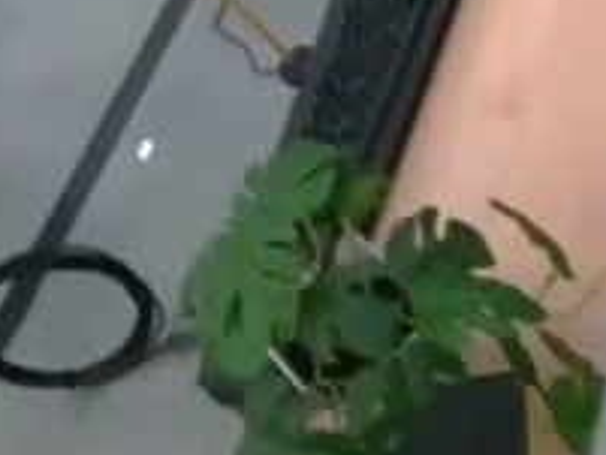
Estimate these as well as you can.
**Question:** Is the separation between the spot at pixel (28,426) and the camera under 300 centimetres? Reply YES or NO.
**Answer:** YES

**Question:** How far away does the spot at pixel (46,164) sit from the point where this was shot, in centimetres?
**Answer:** 226 centimetres

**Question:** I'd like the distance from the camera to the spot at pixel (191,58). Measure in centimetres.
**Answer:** 226 centimetres

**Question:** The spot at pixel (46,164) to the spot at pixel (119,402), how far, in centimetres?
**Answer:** 68 centimetres

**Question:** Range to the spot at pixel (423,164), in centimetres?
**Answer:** 56 centimetres

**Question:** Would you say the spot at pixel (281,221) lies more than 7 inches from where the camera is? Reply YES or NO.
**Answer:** YES

